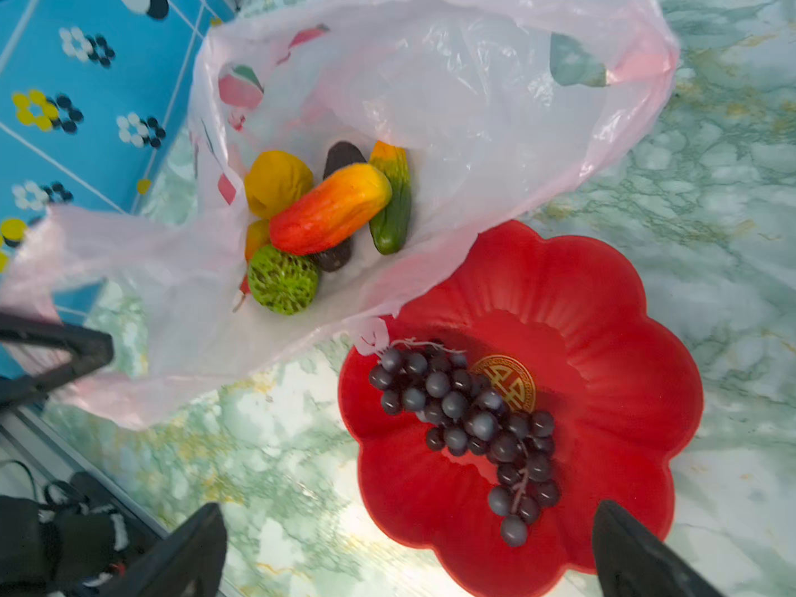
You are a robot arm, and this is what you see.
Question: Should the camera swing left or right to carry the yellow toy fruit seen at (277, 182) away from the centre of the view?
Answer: right

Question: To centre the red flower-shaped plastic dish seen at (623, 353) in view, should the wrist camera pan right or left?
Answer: right

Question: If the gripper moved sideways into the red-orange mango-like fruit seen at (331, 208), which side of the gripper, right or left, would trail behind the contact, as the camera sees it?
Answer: right

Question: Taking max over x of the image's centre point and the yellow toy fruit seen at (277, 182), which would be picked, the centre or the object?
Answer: the centre

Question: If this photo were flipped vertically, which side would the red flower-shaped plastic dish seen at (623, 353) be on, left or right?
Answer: right

